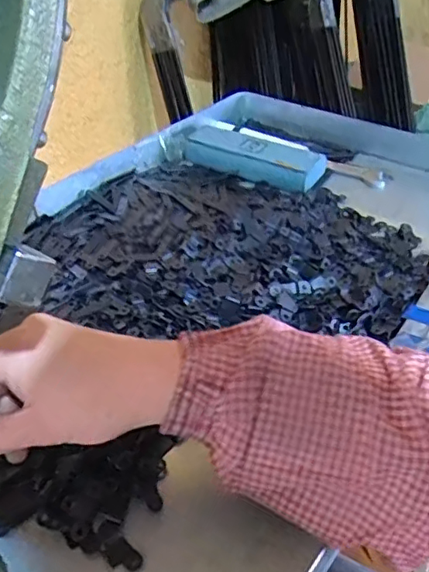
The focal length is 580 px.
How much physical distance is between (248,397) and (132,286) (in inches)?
8.81

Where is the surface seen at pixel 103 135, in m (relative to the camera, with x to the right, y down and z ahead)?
(-0.290, -0.395, 1.541)

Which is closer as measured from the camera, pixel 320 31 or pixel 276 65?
pixel 320 31

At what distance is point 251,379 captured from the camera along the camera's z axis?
29.4 centimetres

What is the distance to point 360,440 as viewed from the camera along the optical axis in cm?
29.7

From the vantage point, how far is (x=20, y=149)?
0.21m

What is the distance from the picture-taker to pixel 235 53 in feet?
5.45

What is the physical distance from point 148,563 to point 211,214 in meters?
0.34

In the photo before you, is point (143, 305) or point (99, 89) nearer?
point (143, 305)

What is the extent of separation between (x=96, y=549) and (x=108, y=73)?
1.35 metres

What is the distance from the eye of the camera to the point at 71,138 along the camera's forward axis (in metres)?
1.49

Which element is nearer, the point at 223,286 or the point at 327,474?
the point at 327,474

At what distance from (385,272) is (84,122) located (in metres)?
1.17

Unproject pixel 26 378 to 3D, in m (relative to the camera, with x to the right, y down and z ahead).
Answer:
(-0.095, 0.047, 0.299)

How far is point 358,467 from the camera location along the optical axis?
0.30m

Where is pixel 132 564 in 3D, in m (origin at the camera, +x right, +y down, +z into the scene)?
(-0.046, 0.156, 0.326)

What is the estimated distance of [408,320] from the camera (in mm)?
438

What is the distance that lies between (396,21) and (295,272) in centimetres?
136.8

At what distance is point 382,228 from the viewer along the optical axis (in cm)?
57.3

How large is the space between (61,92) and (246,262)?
1.09m

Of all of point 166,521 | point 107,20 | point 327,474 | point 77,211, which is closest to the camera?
point 327,474

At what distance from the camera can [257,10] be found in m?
1.49

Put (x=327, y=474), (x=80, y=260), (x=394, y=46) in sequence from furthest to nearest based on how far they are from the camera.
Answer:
(x=394, y=46) → (x=80, y=260) → (x=327, y=474)
